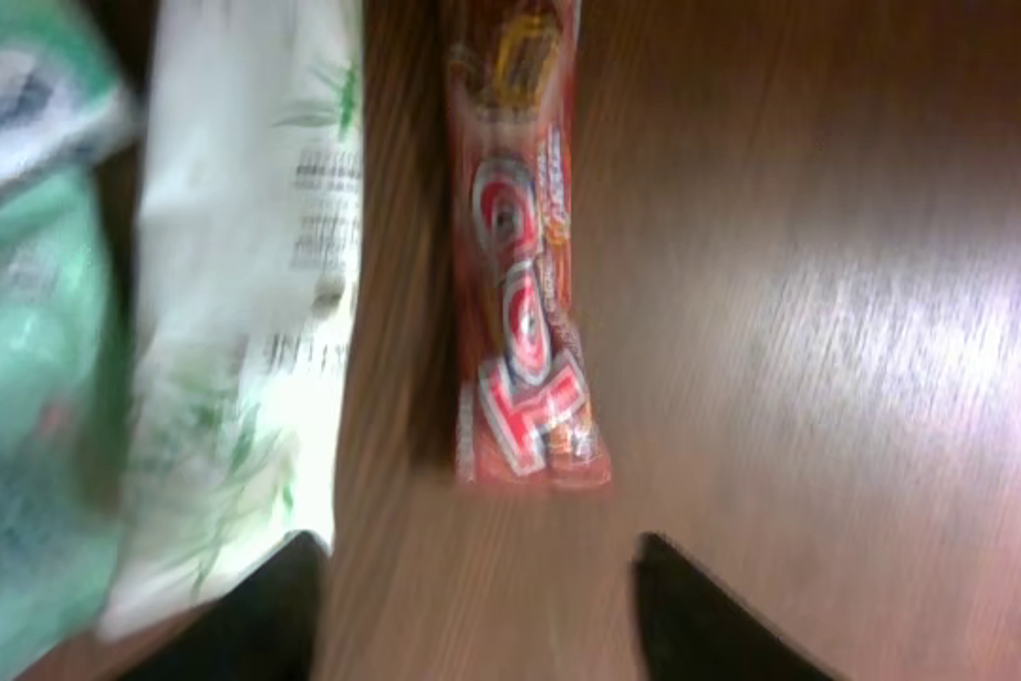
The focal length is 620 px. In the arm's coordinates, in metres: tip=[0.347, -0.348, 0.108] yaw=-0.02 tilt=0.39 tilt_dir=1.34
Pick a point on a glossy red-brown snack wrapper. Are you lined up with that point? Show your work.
Glossy red-brown snack wrapper: pixel (528, 445)
Where the gripper would land: (447, 425)
Gap right in the image ≈ 0.023 m
Gap up in the image ≈ -0.001 m
Image right, in the arm's axes = (cos(yaw), sin(yaw)) = (cos(-0.02), sin(-0.02)) = (1.000, -0.020)
Image up, in the arm's axes = (-sin(yaw), cos(yaw)) = (0.020, 1.000)
Move = gap right × image right + gap up × image up = 0.023 × (1.000, -0.020) + (-0.001) × (0.020, 1.000) = (0.023, -0.001) m
Goal = tip + move = (0.347, -0.348) + (0.023, -0.001) = (0.370, -0.349) m
Length of the move = √(0.023² + (-0.001)²) = 0.023 m
Lined up (within 0.02 m)? 0.023 ≥ 0.02, so no
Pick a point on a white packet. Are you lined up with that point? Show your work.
White packet: pixel (250, 201)
Where the gripper would land: (447, 425)
Gap right in the image ≈ -0.053 m
Gap up in the image ≈ 0.067 m
Image right, in the arm's axes = (cos(yaw), sin(yaw)) = (cos(-0.02), sin(-0.02)) = (1.000, -0.020)
Image up, in the arm's axes = (-sin(yaw), cos(yaw)) = (0.020, 1.000)
Move = gap right × image right + gap up × image up = -0.053 × (1.000, -0.020) + 0.067 × (0.020, 1.000) = (-0.052, 0.068) m
Goal = tip + move = (0.347, -0.348) + (-0.052, 0.068) = (0.295, -0.280) m
Length of the move = √((-0.052)² + 0.068²) = 0.086 m
Lined up (within 0.02 m)? 0.086 ≥ 0.02, so no
